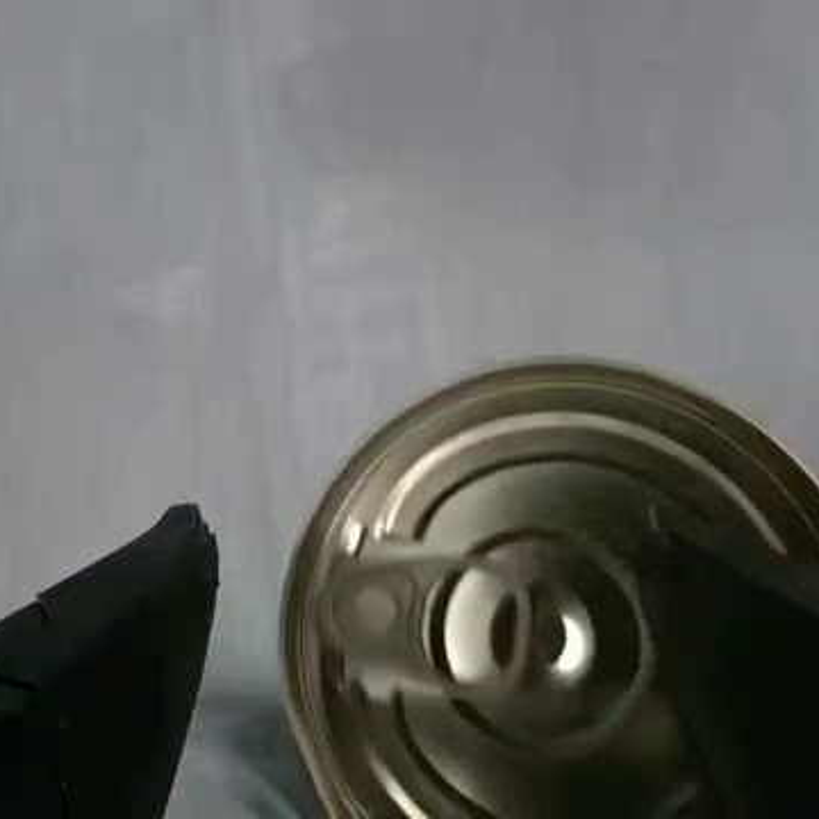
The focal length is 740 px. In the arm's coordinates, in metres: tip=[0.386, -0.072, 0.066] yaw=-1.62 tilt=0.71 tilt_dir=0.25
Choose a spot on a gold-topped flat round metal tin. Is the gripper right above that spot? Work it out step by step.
Gold-topped flat round metal tin: pixel (578, 597)
Spot straight below the gripper: (432, 552)
Gap right in the image ≈ 0.021 m
Gap up in the image ≈ -0.008 m
Image right, in the arm's axes = (cos(yaw), sin(yaw)) = (cos(-1.62), sin(-1.62)) = (-0.049, -0.999)
Image up, in the arm's axes = (-sin(yaw), cos(yaw)) = (0.999, -0.049)
Move = gap right × image right + gap up × image up = 0.021 × (-0.049, -0.999) + (-0.008) × (0.999, -0.049) = (-0.009, -0.021) m
New position = tip + move = (0.386, -0.072) + (-0.009, -0.021) = (0.377, -0.093) m
Length of the move = √((-0.009)² + (-0.021)²) = 0.023 m
Lined up (within 0.02 m)? 0.023 ≥ 0.02, so no
